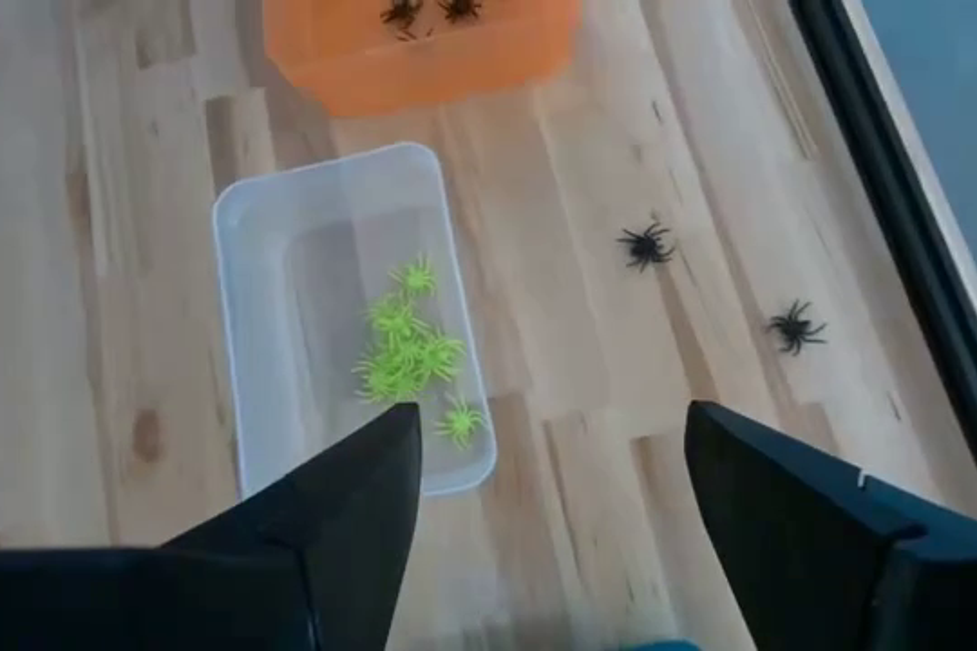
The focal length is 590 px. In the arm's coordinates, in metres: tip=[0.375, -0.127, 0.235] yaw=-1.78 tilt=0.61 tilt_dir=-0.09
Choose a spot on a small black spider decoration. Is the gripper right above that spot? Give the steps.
Small black spider decoration: pixel (795, 328)
Going straight down, the gripper lands at: (559, 458)
Offset right in the image ≈ 0.141 m
Offset up in the image ≈ 0.075 m
Image right, in the arm's axes = (cos(yaw), sin(yaw)) = (cos(-1.78), sin(-1.78)) = (-0.208, -0.978)
Image up, in the arm's axes = (-sin(yaw), cos(yaw)) = (0.978, -0.208)
Move = offset right * image right + offset up * image up = 0.141 * (-0.208, -0.978) + 0.075 * (0.978, -0.208) = (0.044, -0.153) m
New position = tip + move = (0.375, -0.127) + (0.044, -0.153) = (0.419, -0.280) m
Distance to move = sqrt(0.044^2 + (-0.153)^2) = 0.159 m
Lined up (within 0.02 m)? 0.159 >= 0.02, so no
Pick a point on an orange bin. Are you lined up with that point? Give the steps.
Orange bin: pixel (373, 66)
Going straight down, the gripper lands at: (559, 458)
Offset right in the image ≈ -0.106 m
Offset up in the image ≈ 0.225 m
Image right, in the arm's axes = (cos(yaw), sin(yaw)) = (cos(-1.78), sin(-1.78)) = (-0.208, -0.978)
Image up, in the arm's axes = (-sin(yaw), cos(yaw)) = (0.978, -0.208)
Move = offset right * image right + offset up * image up = -0.106 * (-0.208, -0.978) + 0.225 * (0.978, -0.208) = (0.242, 0.057) m
New position = tip + move = (0.375, -0.127) + (0.242, 0.057) = (0.617, -0.070) m
Distance to move = sqrt(0.242^2 + 0.057^2) = 0.249 m
Lined up (within 0.02 m)? 0.249 >= 0.02, so no
